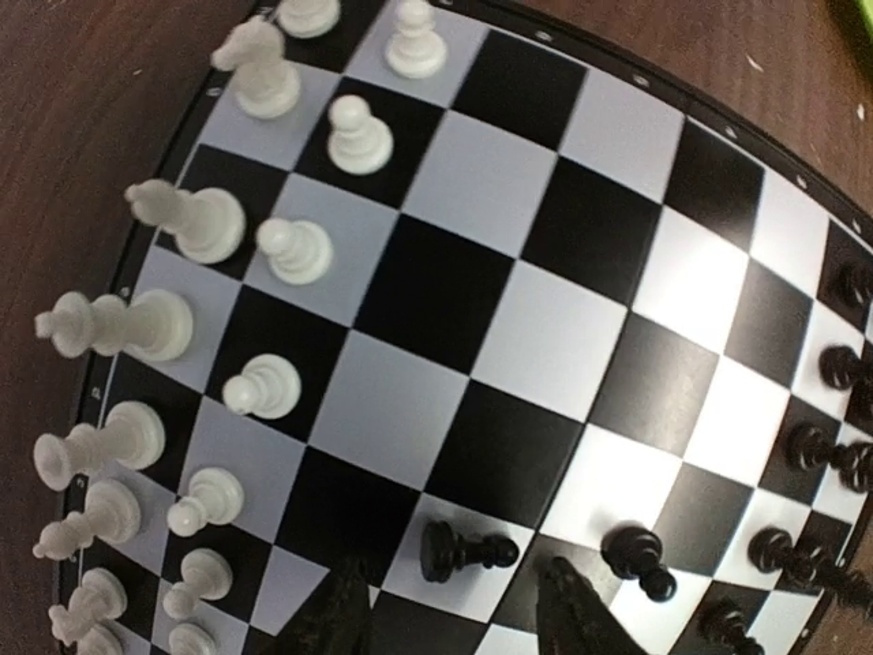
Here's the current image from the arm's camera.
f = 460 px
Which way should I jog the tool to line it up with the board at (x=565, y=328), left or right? Right.
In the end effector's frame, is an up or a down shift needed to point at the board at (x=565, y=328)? Up.
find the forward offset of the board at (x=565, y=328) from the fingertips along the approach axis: ~4.2 cm.
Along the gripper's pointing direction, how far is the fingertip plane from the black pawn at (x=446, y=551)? ~0.7 cm.
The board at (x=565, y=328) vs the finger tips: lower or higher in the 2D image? Higher.
